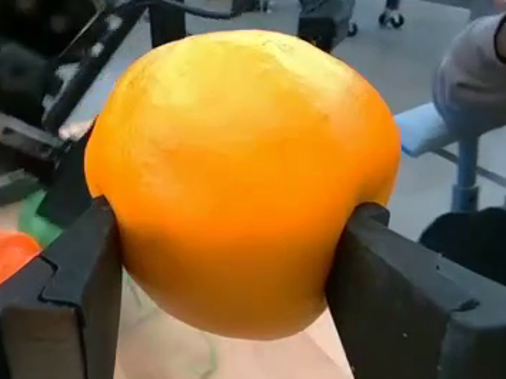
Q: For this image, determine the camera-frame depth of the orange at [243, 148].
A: ~3.4in
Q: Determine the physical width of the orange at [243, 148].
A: ~2.2in
